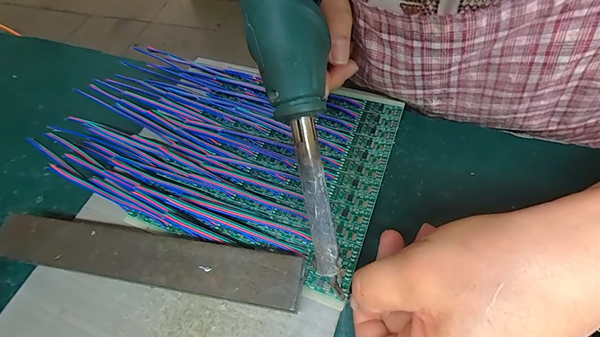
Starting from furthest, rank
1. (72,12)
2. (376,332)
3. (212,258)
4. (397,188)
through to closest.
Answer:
1. (72,12)
2. (397,188)
3. (212,258)
4. (376,332)

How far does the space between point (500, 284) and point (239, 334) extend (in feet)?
0.45

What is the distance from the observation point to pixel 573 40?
0.16m

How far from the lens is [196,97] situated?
0.866 ft

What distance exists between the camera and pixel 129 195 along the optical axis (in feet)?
0.71

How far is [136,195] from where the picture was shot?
0.22 metres

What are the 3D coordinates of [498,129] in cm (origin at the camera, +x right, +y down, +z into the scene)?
(15.6, -3.1, 24.1)

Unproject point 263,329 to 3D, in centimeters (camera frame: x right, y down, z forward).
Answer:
(-2.1, 9.3, 17.7)

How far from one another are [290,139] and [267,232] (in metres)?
0.08

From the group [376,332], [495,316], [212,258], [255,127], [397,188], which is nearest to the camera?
[495,316]

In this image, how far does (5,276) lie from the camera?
0.21 metres

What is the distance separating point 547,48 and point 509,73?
0.074ft

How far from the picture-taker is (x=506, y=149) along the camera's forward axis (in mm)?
239

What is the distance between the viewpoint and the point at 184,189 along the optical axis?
0.22m

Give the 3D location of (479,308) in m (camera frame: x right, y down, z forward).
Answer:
(0.068, 0.053, 0.116)

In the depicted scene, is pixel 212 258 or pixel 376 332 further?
pixel 212 258

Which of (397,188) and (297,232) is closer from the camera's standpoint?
(297,232)

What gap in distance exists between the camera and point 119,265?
18.7 centimetres

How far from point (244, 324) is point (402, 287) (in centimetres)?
9.7

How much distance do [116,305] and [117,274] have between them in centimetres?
2.4

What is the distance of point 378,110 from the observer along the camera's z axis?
24.9cm

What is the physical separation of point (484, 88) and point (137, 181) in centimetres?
25.0

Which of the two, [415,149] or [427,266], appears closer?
[427,266]
